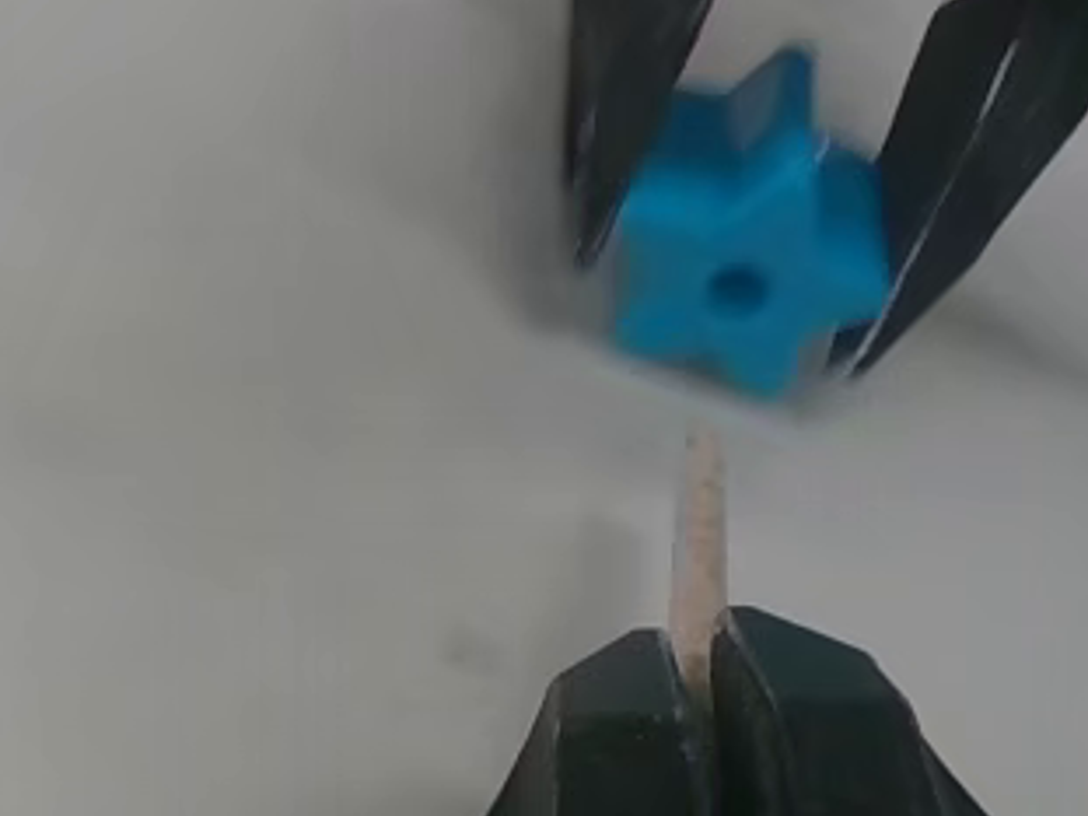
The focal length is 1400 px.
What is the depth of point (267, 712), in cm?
12.5
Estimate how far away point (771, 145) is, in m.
0.156
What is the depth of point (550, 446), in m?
0.158
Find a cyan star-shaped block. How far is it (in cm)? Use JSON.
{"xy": [750, 236], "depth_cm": 15.3}
